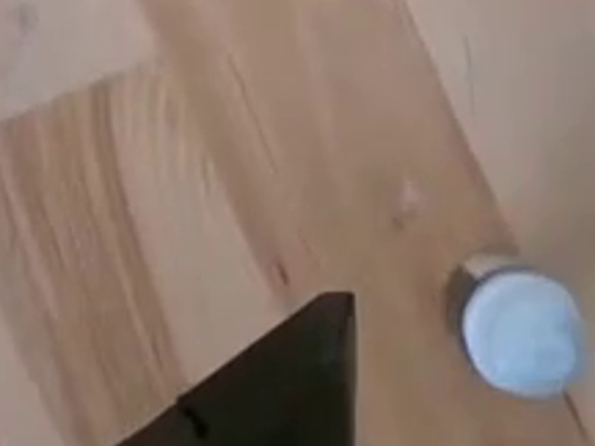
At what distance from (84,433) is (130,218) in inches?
1.52

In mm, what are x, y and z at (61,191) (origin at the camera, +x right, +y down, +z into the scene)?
(-40, -6, 165)

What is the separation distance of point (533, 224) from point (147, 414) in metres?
0.077

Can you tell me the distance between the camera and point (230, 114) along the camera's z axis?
6.40 inches

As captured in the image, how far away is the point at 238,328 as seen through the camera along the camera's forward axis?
0.164 meters

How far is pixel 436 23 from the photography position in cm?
16.0

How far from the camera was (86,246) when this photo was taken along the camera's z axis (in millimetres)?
165

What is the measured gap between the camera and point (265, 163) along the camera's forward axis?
0.163 m

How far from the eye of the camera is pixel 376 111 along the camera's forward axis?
16.1cm

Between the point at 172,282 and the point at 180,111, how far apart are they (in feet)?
0.099

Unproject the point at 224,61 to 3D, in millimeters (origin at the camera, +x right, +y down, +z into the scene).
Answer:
(-12, -29, 162)

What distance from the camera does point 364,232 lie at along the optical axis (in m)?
0.162

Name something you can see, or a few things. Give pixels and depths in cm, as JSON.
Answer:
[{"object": "small white-capped bottle", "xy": [522, 331], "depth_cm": 12.6}]

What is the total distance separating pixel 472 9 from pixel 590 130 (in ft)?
0.103

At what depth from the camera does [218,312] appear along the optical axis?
0.539 ft
